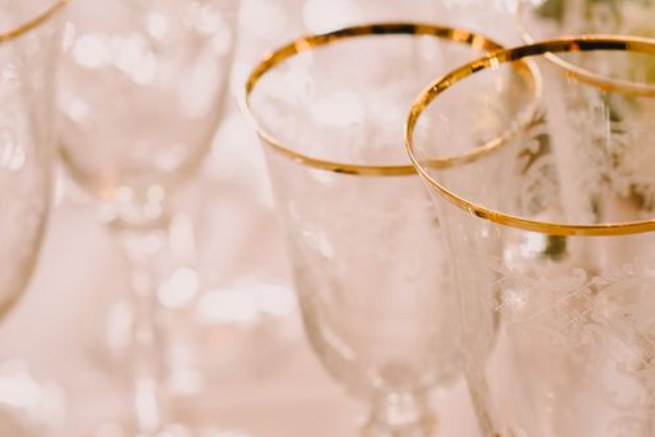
Of the glass stem at pixel [145, 312] and the crystal wine glass at pixel [364, 233], which is a longer way from the camera? -> the glass stem
From this vantage point, how far off is the gold rim on glass at pixel [633, 88]? I need it in inches. Round it. -> about 25 in
Quick question, how long is the glass stem at pixel [145, 312]? I need it in inches. Round it. -> about 3 in
Say how far the gold rim on glass at pixel [633, 88] is from the crystal wine glass at pixel [364, 233]. I need it in inches. Round it. -> about 3 in
